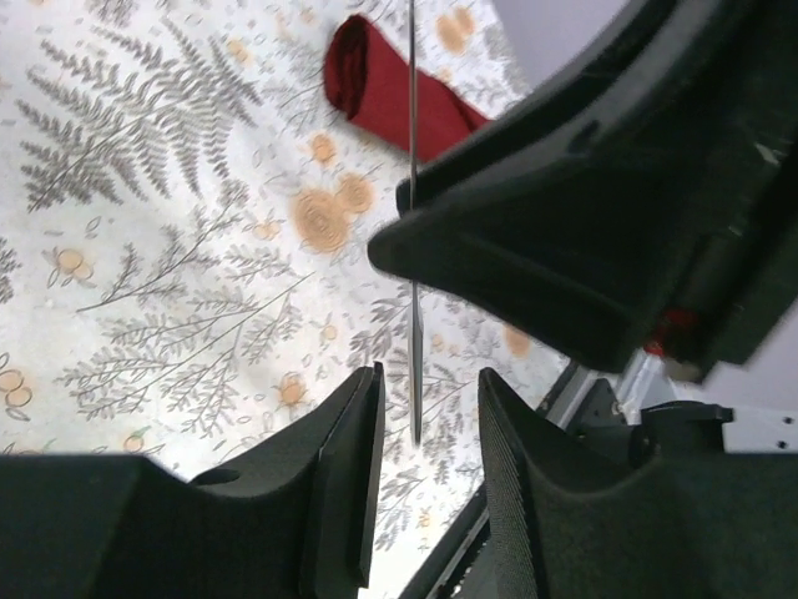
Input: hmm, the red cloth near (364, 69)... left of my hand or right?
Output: Left.
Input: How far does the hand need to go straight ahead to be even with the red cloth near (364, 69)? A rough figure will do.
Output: 31 cm.
